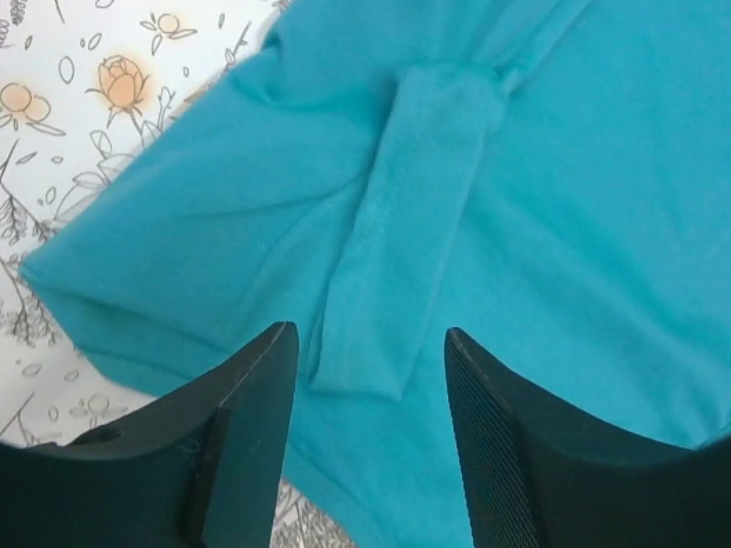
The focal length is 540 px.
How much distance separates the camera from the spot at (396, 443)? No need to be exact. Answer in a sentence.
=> The spot at (396, 443) is at a depth of 26 centimeters.
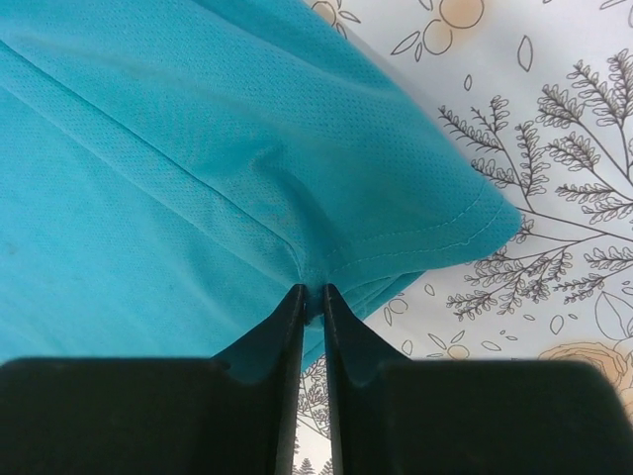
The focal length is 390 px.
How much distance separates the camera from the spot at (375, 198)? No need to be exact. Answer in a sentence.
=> The spot at (375, 198) is at a depth of 14 centimeters.
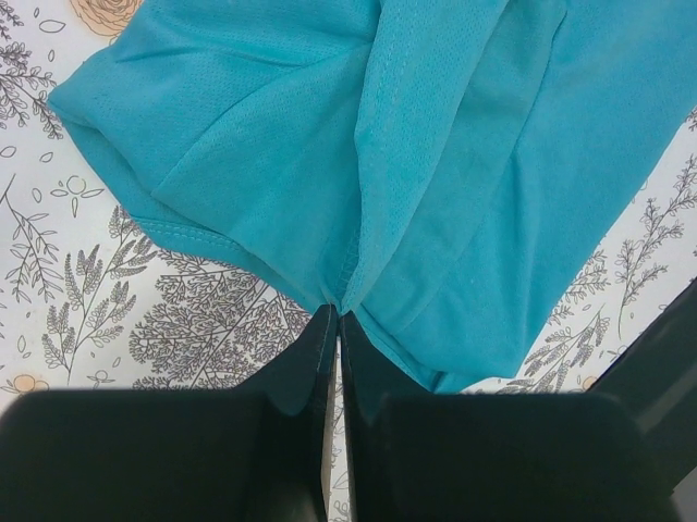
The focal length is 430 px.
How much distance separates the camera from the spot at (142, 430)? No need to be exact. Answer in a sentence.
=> The spot at (142, 430) is at a depth of 3 centimeters.
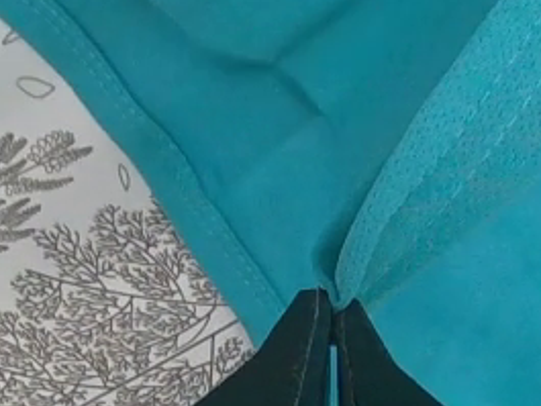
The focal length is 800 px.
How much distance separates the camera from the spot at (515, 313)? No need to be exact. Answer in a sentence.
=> The spot at (515, 313) is at a depth of 22 centimeters.
